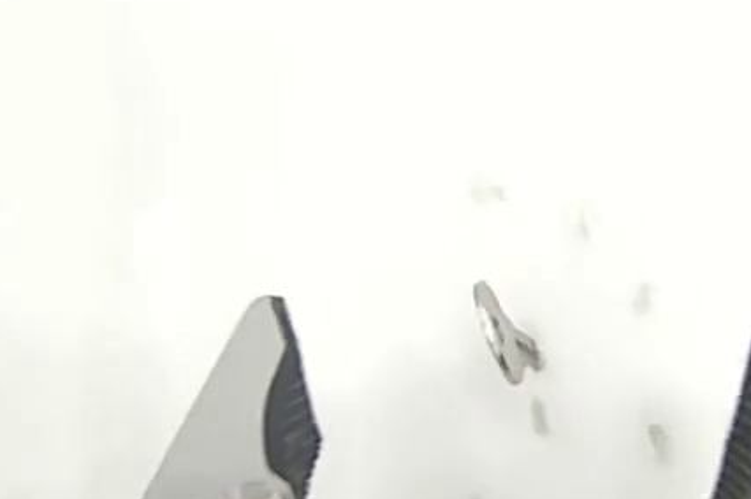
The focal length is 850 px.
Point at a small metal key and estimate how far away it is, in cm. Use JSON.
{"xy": [509, 327], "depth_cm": 17.7}
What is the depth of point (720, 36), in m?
0.197
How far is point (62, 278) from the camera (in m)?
0.179
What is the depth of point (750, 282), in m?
0.182
